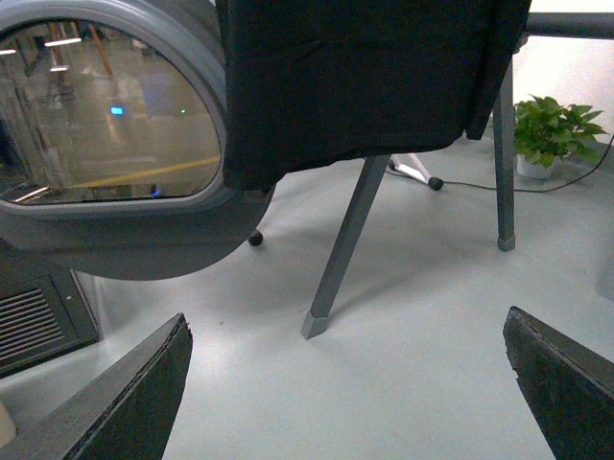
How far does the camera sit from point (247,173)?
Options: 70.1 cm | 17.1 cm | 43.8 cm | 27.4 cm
43.8 cm
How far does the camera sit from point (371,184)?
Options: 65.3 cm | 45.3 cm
65.3 cm
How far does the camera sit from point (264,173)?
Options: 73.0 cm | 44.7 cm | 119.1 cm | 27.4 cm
44.7 cm
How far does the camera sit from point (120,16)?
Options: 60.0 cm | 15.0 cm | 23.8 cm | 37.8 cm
37.8 cm
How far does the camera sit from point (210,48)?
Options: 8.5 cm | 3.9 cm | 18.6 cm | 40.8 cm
40.8 cm
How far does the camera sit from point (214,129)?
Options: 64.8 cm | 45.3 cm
45.3 cm
